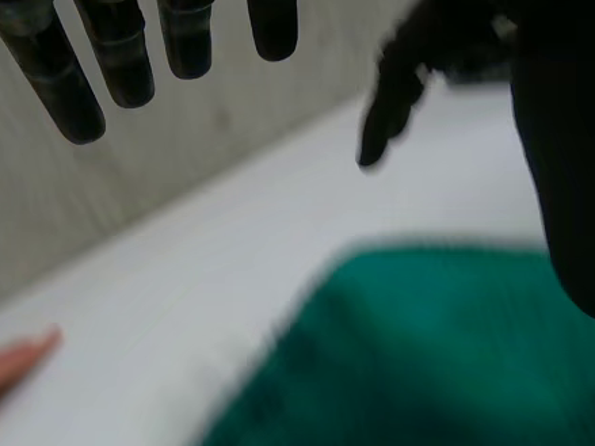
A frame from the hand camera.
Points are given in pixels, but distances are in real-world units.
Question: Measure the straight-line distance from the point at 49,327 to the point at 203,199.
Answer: 25.8 cm

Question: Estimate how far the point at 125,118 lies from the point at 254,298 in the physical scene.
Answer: 41.8 cm

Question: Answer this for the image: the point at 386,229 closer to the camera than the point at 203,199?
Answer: Yes

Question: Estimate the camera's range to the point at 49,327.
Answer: 49.8 cm

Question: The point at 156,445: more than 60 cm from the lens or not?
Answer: No

